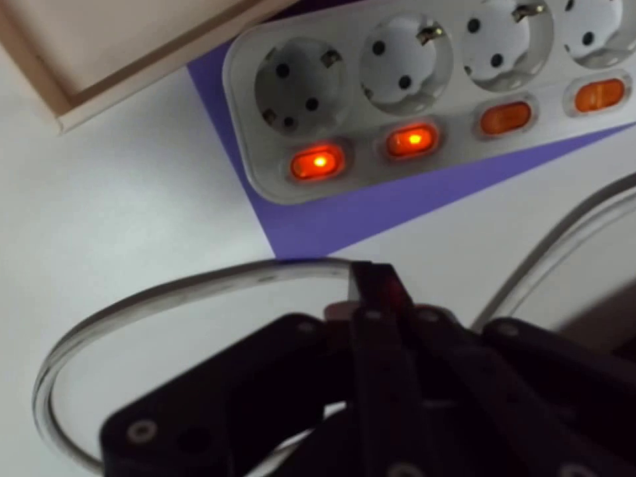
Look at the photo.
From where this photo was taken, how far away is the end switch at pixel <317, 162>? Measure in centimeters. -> about 20.5 cm
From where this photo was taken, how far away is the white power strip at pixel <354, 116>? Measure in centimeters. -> about 20.0 cm
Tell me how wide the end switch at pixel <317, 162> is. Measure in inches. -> about 0.6 in
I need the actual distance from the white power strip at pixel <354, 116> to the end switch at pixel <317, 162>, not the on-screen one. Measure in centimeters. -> about 2.4 cm
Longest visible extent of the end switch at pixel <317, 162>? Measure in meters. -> about 0.024 m
